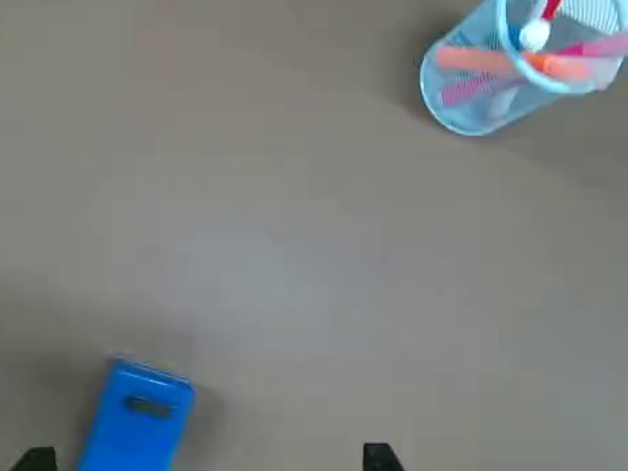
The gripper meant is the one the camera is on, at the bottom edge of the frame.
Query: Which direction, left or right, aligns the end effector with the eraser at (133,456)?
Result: I'm going with left.
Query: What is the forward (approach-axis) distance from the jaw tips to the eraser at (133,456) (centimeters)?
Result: 15.0 cm more.
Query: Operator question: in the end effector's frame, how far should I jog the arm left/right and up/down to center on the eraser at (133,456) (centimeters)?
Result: The gripper should go 5.9 cm left and 7.9 cm down.
